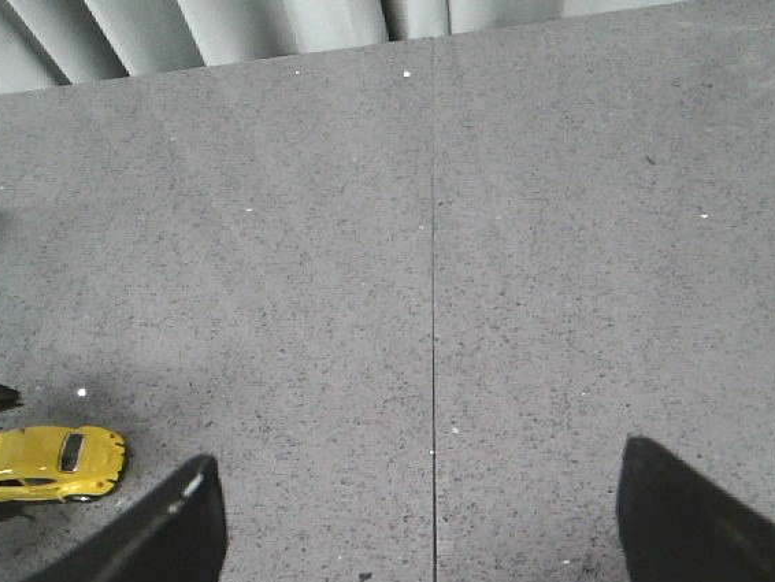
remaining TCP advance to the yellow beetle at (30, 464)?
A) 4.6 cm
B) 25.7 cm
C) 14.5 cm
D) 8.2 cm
B
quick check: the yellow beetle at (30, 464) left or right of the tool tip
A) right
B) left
B
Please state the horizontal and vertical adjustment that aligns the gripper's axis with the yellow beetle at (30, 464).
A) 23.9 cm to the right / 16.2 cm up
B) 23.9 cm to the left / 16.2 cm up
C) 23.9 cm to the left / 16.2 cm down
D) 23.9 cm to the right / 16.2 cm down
C
